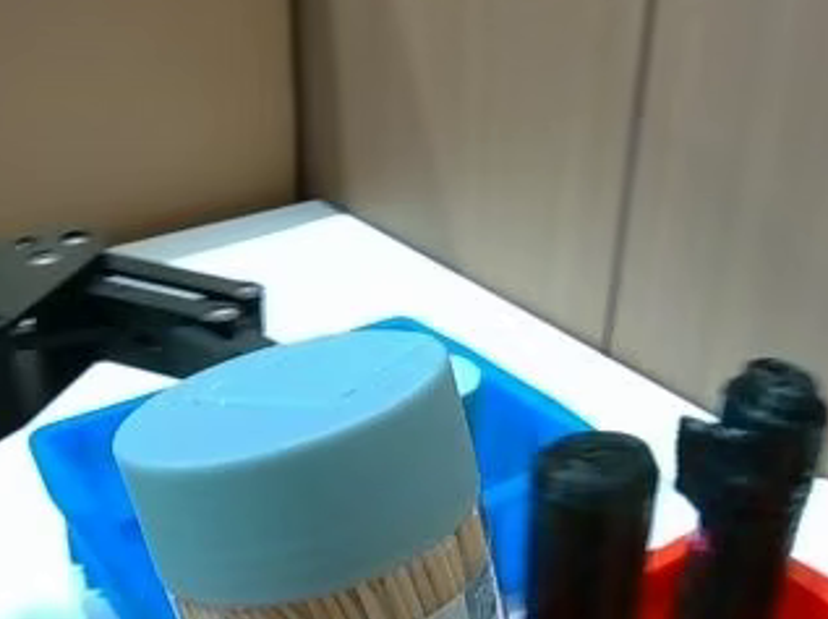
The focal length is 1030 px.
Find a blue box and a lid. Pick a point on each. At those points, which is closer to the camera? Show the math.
Blue box: pixel (513, 416), depth ≈ 54.0 cm
Lid: pixel (309, 463), depth ≈ 11.4 cm
Depths: 11.4 < 54.0
Closer to the camera: lid
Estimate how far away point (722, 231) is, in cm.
60.7
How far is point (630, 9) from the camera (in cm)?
61.1
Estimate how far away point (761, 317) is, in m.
0.602
